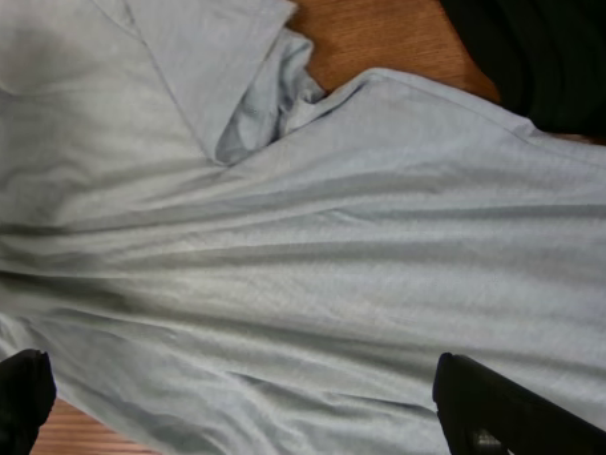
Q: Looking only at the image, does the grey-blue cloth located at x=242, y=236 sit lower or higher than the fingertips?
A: The grey-blue cloth located at x=242, y=236 is higher in the image.
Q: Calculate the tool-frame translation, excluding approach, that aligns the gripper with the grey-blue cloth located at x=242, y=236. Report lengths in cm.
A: It's 0.2 cm left and 7.0 cm down in the gripper's frame.
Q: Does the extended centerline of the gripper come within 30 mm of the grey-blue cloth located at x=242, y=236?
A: no
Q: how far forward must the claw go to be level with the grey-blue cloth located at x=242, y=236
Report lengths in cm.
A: 20.0 cm from the fingertips.
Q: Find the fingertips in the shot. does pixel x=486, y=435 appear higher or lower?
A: In the shot, pixel x=486, y=435 appears lower than the fingertips.
